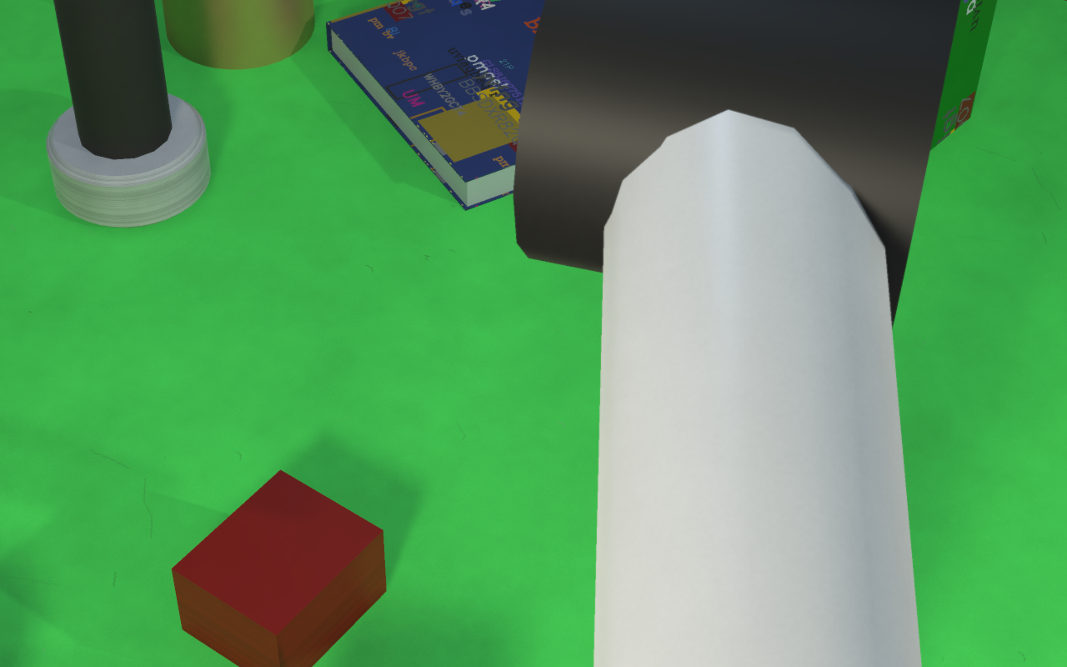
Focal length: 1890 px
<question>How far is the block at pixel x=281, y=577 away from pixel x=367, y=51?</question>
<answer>39.5 cm</answer>
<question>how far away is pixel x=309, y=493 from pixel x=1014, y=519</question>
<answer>31.8 cm</answer>
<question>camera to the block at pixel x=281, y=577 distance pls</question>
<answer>77.3 cm</answer>
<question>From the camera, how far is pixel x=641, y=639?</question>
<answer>27.0 cm</answer>
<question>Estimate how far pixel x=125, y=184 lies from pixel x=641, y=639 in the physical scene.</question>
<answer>73.9 cm</answer>
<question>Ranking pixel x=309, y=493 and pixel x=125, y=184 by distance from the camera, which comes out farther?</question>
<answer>Pixel x=125, y=184</answer>
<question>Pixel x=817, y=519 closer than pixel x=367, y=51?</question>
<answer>Yes</answer>
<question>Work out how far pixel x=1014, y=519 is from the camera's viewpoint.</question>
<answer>85.7 cm</answer>
